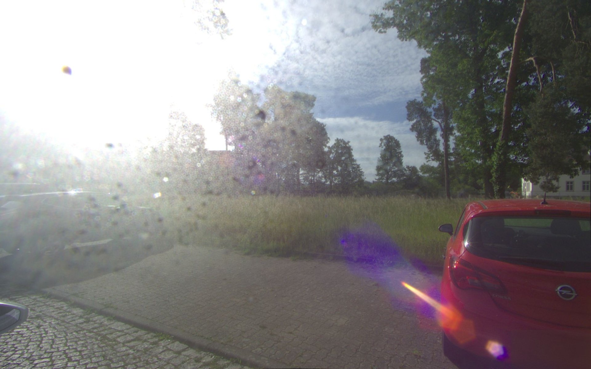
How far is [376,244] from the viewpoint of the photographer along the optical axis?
7230 millimetres

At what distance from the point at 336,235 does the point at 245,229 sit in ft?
10.8

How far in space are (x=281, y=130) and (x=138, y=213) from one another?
4535 cm

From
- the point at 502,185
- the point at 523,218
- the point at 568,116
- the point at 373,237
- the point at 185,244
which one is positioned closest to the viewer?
the point at 523,218

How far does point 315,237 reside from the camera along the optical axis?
8.18 metres

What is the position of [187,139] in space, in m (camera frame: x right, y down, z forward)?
(-25.79, -11.65, 71.92)

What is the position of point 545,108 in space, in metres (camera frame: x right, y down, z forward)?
(13.58, -4.30, 16.45)

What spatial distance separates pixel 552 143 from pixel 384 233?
15.2 meters

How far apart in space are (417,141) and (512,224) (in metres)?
44.9

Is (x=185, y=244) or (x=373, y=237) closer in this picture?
(x=373, y=237)

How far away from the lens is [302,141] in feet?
186

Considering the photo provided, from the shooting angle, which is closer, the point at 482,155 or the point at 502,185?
the point at 502,185

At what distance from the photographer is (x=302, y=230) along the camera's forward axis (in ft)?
27.2

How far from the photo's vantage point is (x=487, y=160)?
2508 cm

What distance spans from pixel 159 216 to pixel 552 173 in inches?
808

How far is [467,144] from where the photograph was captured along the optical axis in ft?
85.2

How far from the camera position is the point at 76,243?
9.28 metres

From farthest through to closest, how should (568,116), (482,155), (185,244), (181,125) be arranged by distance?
1. (181,125)
2. (482,155)
3. (568,116)
4. (185,244)

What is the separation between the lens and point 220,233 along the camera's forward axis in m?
9.76

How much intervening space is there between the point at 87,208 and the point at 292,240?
5616 mm

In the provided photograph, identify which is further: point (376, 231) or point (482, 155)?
point (482, 155)

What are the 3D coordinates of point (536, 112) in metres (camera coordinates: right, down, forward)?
(13.07, -4.05, 16.43)

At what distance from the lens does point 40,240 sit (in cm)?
716
